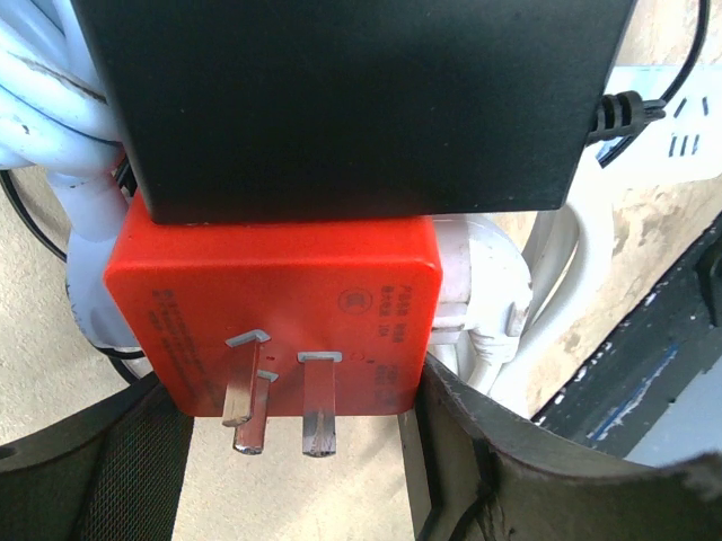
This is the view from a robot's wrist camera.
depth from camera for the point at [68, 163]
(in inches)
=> 3.1 in
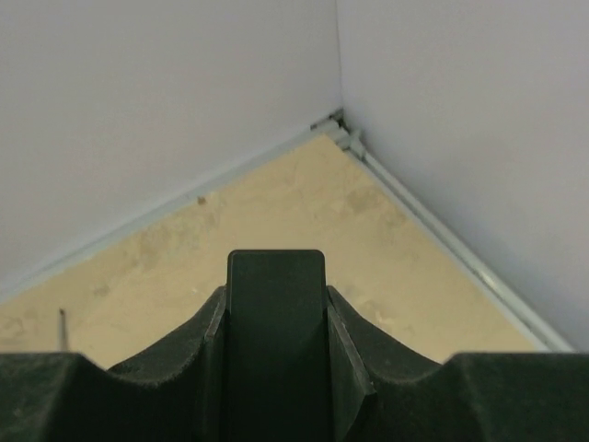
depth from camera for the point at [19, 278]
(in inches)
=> 22.5 in
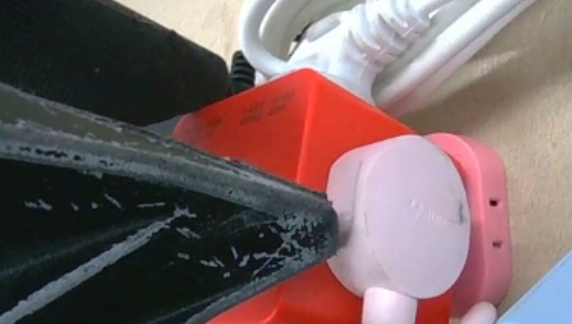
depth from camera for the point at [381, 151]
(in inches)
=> 5.6 in
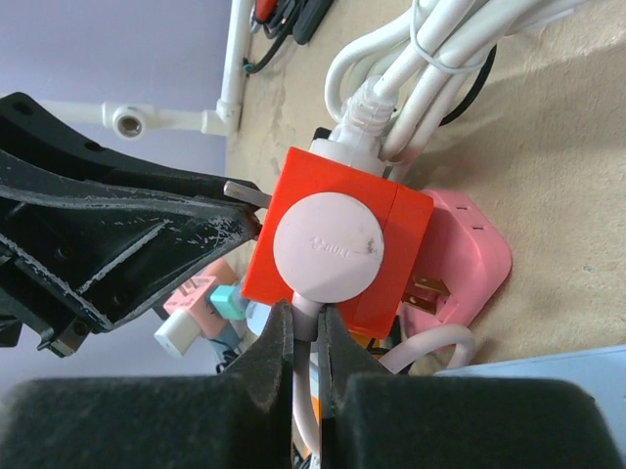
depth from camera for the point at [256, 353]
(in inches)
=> 3.8 in
